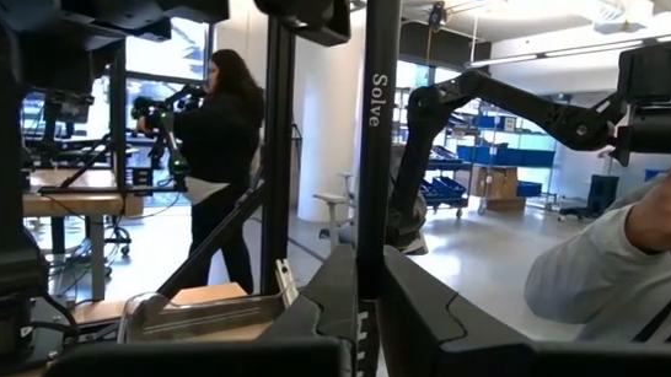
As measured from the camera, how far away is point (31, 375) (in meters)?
0.481

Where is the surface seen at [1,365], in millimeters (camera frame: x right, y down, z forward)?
(-399, 212, 466)

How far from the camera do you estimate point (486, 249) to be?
405.6 cm

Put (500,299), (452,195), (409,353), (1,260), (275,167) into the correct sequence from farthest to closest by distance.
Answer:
(452,195) > (500,299) > (275,167) > (1,260) > (409,353)

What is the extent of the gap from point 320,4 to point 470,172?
18.685ft

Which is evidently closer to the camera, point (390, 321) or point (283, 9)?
point (390, 321)

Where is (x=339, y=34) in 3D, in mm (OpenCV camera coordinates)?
(2, -76, 199)

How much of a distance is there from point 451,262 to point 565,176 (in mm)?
3092

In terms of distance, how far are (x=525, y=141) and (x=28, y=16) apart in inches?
243.26

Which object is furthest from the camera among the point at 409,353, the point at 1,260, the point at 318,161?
the point at 318,161

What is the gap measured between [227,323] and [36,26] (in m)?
0.532

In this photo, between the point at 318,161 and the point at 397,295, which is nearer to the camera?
the point at 397,295

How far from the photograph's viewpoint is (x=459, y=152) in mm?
5531

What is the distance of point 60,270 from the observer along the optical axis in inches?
91.37

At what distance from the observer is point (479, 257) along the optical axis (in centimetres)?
380.7

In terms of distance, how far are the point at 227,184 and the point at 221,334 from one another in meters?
1.315

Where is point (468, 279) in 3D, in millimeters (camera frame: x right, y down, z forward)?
(1086, 741, 3231)

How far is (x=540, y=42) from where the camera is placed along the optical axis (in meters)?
5.267

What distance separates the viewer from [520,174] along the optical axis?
18.763 ft

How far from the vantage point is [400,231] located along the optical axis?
0.751 metres

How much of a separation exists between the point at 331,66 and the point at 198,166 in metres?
2.753

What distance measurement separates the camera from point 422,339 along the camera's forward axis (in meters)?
0.063

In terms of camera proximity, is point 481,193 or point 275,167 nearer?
point 275,167
